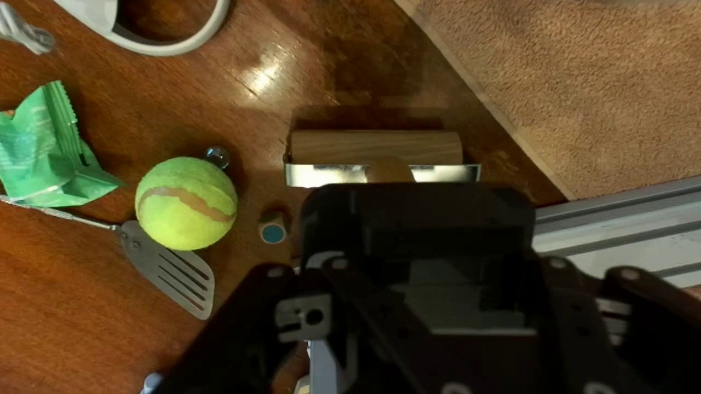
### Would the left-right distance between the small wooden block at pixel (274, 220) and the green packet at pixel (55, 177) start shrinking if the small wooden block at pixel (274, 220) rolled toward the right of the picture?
No.

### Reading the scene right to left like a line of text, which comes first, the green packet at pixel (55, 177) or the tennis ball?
The tennis ball.

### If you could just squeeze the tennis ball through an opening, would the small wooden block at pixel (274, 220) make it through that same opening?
Yes.

